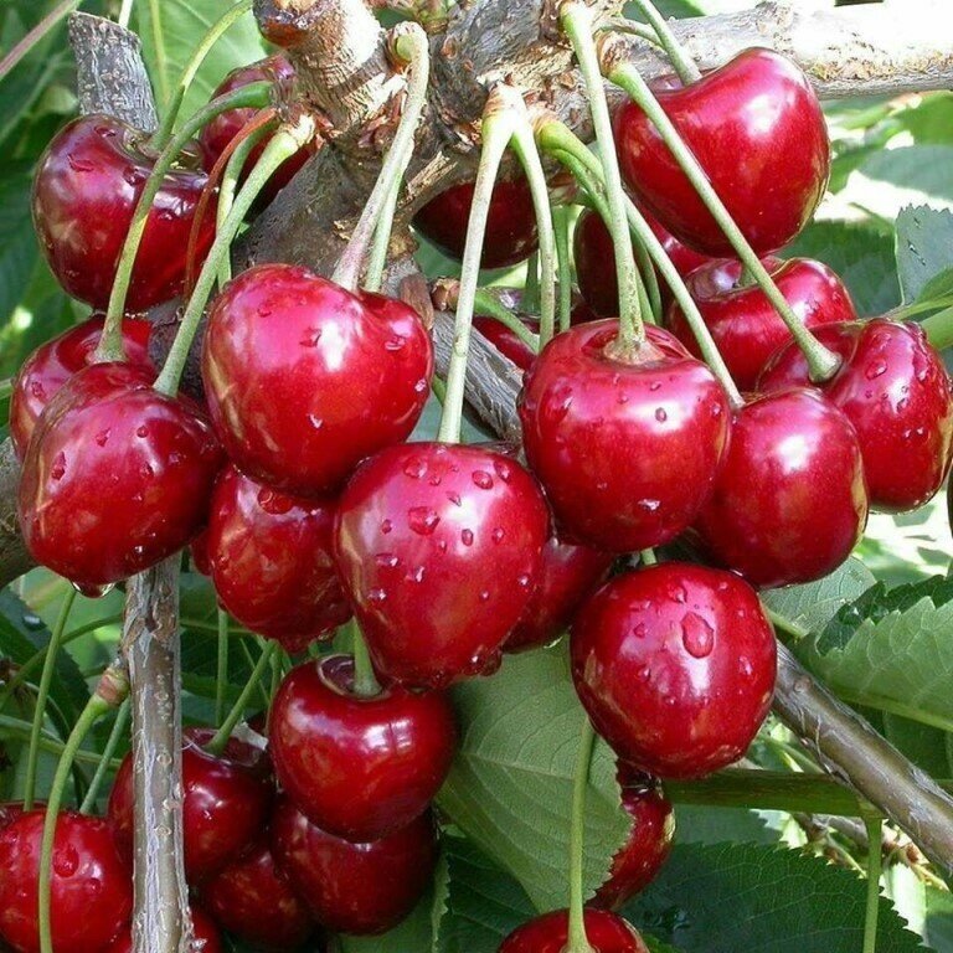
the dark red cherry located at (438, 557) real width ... 26 millimeters
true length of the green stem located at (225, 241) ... 36 millimeters
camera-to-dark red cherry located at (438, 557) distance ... 227 millimeters
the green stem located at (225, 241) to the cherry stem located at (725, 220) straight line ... 58 millimeters
